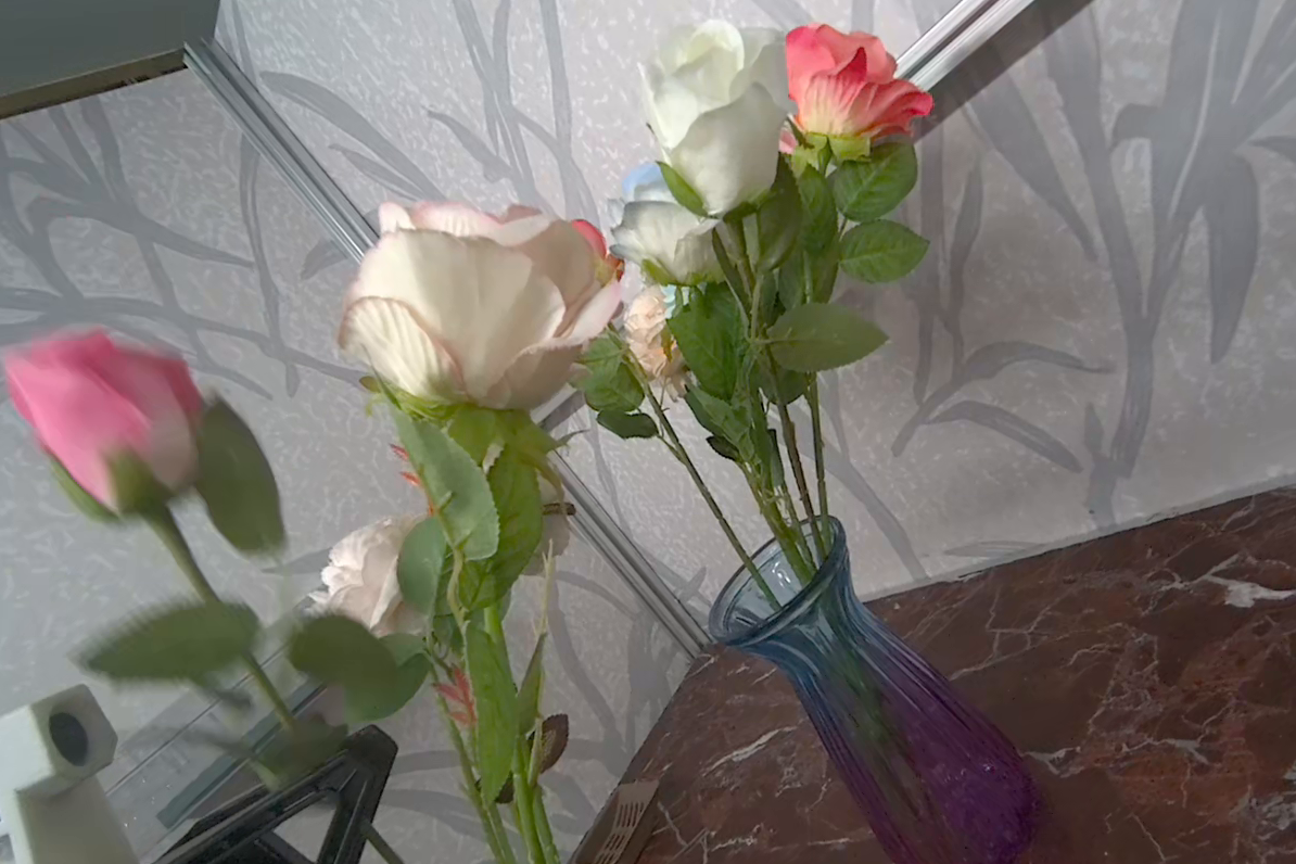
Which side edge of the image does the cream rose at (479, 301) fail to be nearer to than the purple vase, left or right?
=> right
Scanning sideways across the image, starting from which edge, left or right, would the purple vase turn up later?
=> left
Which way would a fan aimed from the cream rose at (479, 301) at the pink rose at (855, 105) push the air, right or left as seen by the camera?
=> right
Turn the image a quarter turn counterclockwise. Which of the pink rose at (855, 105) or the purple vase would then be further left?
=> the pink rose
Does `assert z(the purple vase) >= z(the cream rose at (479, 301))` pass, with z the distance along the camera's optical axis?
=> yes
